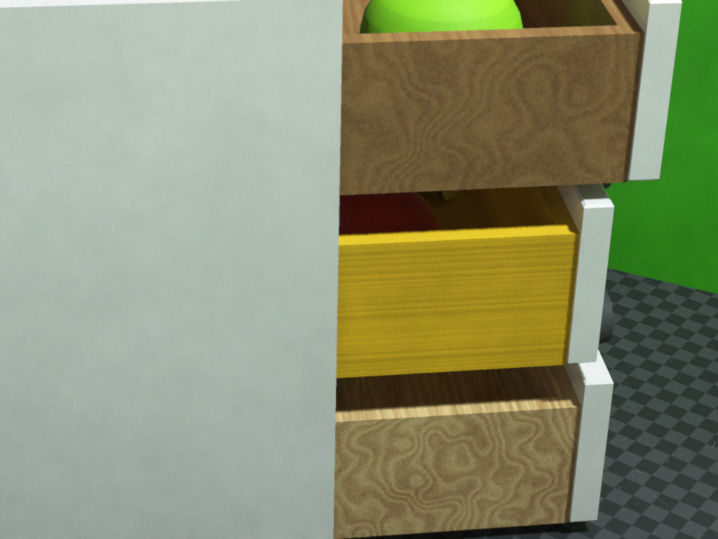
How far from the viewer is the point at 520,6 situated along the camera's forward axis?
783mm

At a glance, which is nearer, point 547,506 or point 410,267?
point 410,267

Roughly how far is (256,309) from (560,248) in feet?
0.400

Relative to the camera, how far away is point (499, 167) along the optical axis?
2.107ft

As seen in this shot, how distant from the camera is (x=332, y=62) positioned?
1.961 feet

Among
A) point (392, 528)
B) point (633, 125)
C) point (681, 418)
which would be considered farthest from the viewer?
point (681, 418)

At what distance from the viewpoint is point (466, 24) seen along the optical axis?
64.9 cm

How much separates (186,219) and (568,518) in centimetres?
23.1

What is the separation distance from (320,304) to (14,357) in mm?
118

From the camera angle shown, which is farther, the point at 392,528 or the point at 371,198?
the point at 392,528

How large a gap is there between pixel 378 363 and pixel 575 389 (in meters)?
0.091

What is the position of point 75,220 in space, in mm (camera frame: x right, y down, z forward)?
(-104, -18, 616)

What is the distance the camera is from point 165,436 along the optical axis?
2.204 feet

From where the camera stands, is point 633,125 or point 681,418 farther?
point 681,418

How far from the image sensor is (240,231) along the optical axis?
0.628 meters

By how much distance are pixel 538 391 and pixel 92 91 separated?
262 mm

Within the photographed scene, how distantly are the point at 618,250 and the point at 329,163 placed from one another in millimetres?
349

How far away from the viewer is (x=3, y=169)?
23.71 inches

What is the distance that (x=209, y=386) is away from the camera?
0.662m

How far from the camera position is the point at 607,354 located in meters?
0.864

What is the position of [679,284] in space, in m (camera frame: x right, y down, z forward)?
(0.175, 0.008, 0.924)

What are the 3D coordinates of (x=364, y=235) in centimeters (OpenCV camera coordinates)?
(0.2, -1.3, 65.7)

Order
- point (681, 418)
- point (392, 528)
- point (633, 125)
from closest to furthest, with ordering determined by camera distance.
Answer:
point (633, 125) → point (392, 528) → point (681, 418)
